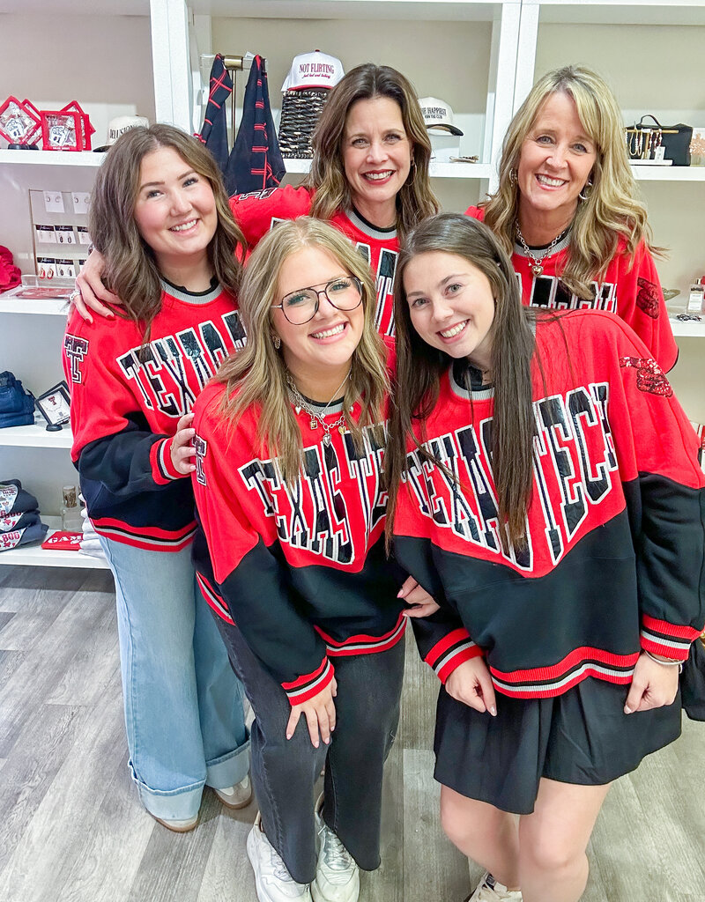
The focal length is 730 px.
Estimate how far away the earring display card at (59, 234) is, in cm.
288.9
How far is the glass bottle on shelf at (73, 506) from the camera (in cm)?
306.4
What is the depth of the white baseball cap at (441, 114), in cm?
241.4
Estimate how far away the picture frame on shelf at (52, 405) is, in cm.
286.1
